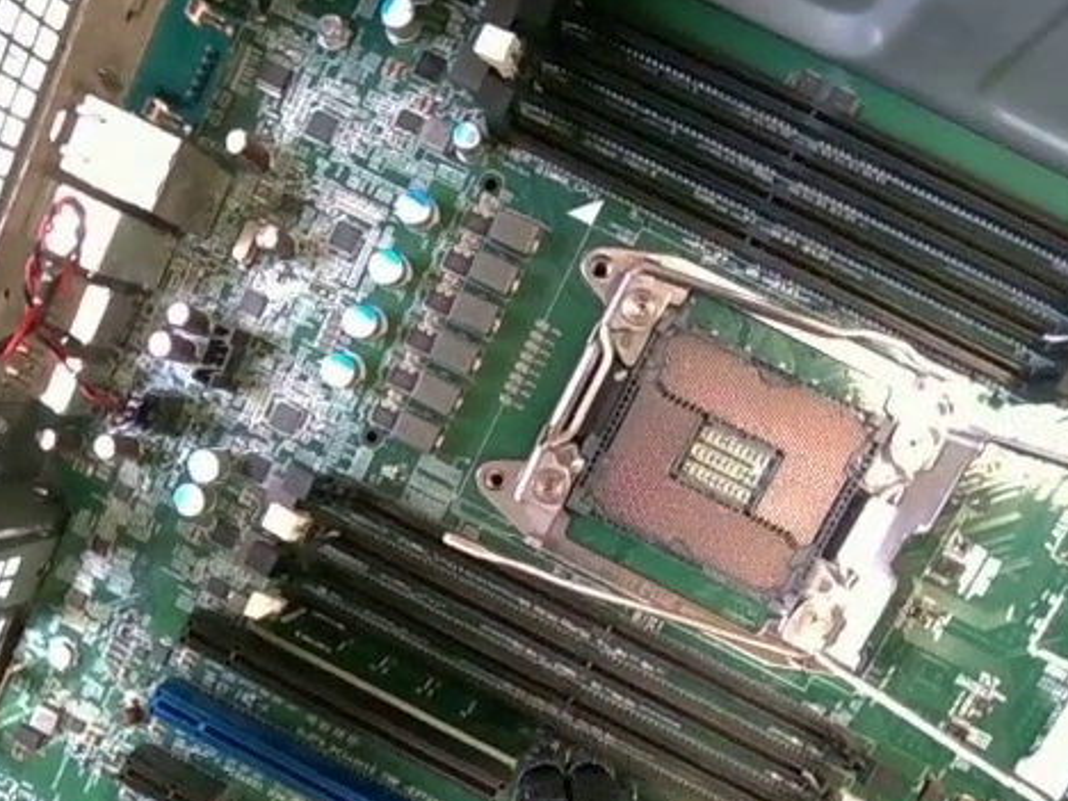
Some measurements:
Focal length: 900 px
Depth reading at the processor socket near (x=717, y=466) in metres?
about 0.213 m

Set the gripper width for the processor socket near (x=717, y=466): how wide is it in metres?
about 0.059 m

